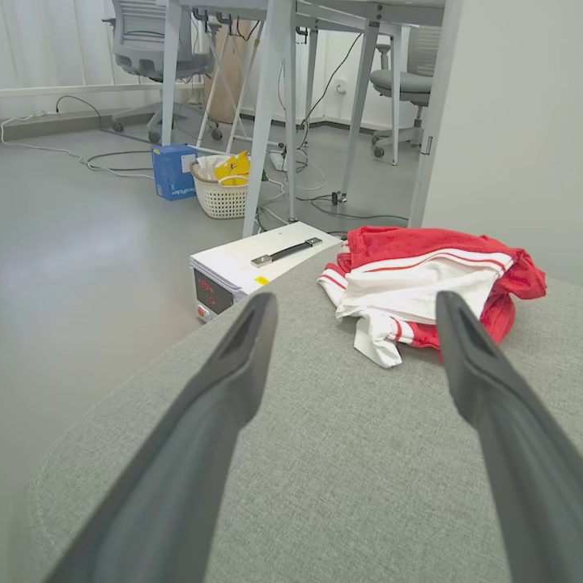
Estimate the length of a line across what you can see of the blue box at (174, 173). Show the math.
Actual size ≈ 22.5 cm
Edge pixels: (174, 144), (174, 200)
Apparent size = 200 − 144 = 56 px
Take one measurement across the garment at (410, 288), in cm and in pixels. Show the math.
Actual size ≈ 16.8 cm
Edge pixels: (335, 306), (532, 261)
Apparent size = √((532 − 335)² + (306 − 261)²) = 202 px
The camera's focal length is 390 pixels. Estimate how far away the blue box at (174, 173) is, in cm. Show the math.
Distance = focal length × actual size ÷ apparent size = 390 × 22.5 ÷ 56 = 156.7 cm
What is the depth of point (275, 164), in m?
2.159
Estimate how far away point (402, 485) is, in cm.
23.8
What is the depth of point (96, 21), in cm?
249.4
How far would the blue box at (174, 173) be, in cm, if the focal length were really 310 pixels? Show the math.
Distance = focal length × actual size ÷ apparent size = 310 × 22.5 ÷ 56 = 124.6 cm
